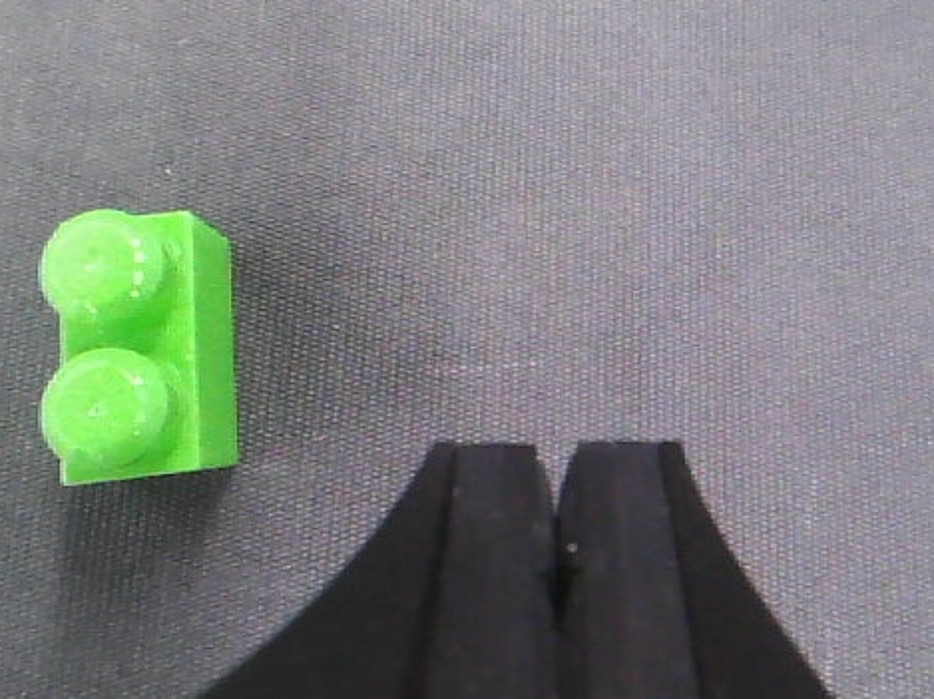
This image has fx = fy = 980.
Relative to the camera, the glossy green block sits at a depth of 21 cm.
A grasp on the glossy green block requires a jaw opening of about 4 cm.
